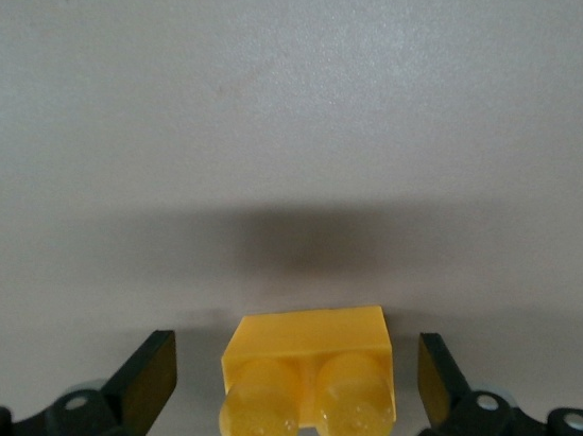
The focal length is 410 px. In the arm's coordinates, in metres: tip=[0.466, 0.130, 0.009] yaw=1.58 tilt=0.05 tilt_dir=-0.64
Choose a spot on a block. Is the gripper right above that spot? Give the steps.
Block: at (306, 371)
Going straight down, the gripper lands at: (299, 341)
Offset right in the picture ≈ 0.005 m
Offset up in the picture ≈ -0.001 m
Picture right, in the arm's axes = (cos(yaw), sin(yaw)) = (cos(1.58), sin(1.58)) = (-0.009, 1.000)
Picture up, in the arm's axes = (-sin(yaw), cos(yaw)) = (-1.000, -0.009)
Move = offset right * picture right + offset up * picture up = 0.005 * (-0.009, 1.000) + (-0.001) * (-1.000, -0.009) = (0.001, 0.005) m
New position = tip + move = (0.466, 0.130) + (0.001, 0.005) = (0.467, 0.135) m
Length of the move = sqrt(0.001^2 + 0.005^2) = 0.005 m
Lined up (within 0.02 m)? 0.005 < 0.02, so yes
